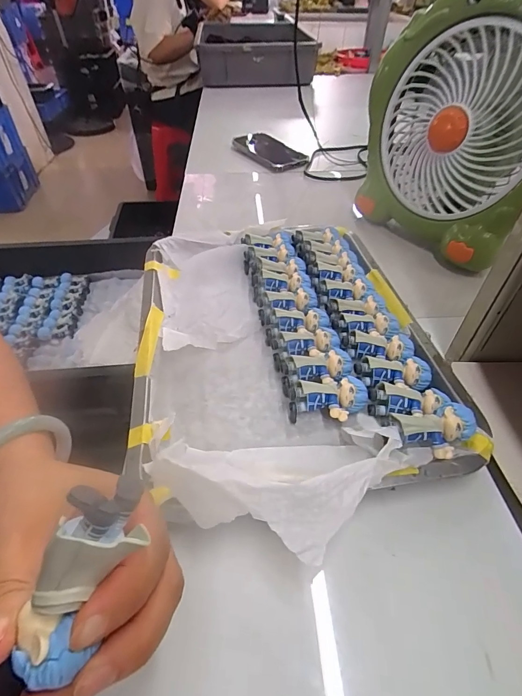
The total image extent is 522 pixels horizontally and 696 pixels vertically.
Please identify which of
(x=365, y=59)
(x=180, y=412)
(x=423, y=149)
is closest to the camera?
(x=180, y=412)

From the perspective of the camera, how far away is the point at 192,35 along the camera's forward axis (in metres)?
1.37

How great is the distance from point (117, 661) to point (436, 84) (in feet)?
1.69

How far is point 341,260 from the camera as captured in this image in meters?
0.41

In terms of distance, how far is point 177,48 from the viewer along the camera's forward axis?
1.38 m

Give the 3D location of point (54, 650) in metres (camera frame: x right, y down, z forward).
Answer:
(-0.062, 0.091, 0.110)

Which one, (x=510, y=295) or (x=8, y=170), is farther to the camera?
(x=8, y=170)

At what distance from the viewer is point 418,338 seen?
0.33 m

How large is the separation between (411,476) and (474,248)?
29.3 cm

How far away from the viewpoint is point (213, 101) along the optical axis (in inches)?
43.92

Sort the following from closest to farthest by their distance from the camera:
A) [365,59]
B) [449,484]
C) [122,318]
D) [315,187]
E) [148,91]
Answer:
[449,484], [315,187], [122,318], [365,59], [148,91]

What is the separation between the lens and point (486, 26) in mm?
340

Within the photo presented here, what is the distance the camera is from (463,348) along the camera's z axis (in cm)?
31.3

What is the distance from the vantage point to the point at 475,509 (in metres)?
0.25

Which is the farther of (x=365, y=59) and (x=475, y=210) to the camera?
(x=365, y=59)

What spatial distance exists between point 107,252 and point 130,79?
164.7cm

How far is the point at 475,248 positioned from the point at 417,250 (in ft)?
0.26

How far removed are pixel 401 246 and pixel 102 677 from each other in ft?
1.66

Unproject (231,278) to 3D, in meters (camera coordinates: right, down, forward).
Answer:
(-0.035, -0.082, 0.433)

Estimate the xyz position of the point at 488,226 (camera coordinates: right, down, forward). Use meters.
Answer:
(0.243, -0.130, 0.393)

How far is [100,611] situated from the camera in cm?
11.4

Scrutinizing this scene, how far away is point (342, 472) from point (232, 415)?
0.11 m

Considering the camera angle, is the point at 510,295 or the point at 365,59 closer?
the point at 510,295
